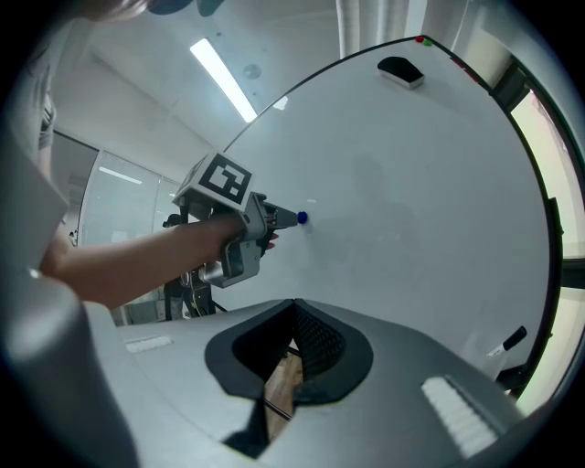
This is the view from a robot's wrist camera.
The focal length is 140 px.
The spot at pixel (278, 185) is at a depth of 390 millimeters.
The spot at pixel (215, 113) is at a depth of 1663 millimeters.
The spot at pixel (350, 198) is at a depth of 259 millimeters.
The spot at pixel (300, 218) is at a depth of 320 millimeters.
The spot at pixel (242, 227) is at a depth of 181 millimeters.
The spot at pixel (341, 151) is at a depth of 276 millimeters.
